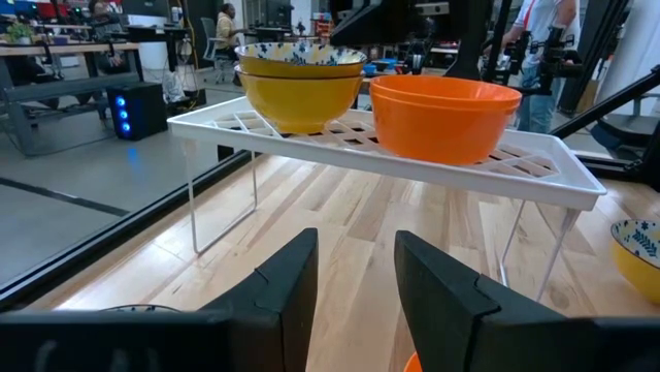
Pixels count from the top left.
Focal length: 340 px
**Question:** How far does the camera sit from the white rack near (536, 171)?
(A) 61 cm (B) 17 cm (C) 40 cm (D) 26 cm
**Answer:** (D) 26 cm

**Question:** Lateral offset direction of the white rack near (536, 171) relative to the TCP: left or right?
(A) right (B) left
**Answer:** (A) right

